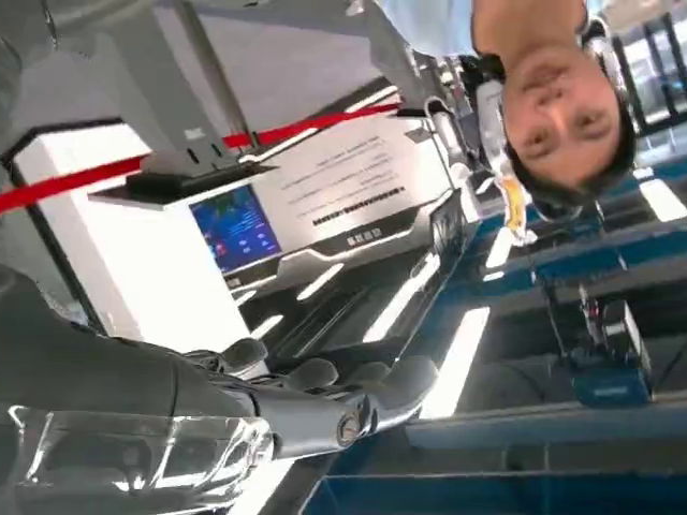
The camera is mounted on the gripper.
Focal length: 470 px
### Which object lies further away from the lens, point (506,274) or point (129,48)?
point (506,274)

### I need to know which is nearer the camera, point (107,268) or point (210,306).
point (107,268)

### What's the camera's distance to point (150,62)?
approx. 4.2 ft

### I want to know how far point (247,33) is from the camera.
approx. 10.1 ft

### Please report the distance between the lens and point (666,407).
approx. 6.4 ft

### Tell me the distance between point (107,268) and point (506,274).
approx. 11.1 ft

